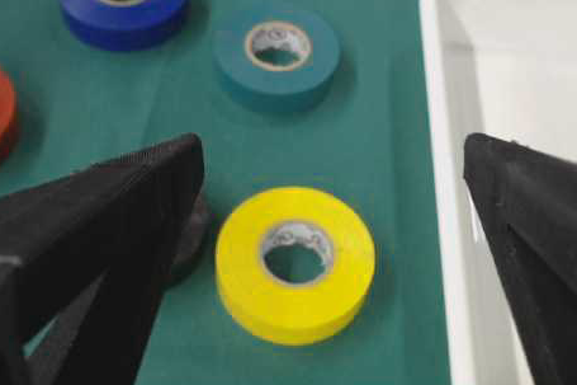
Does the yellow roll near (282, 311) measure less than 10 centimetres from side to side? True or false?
True

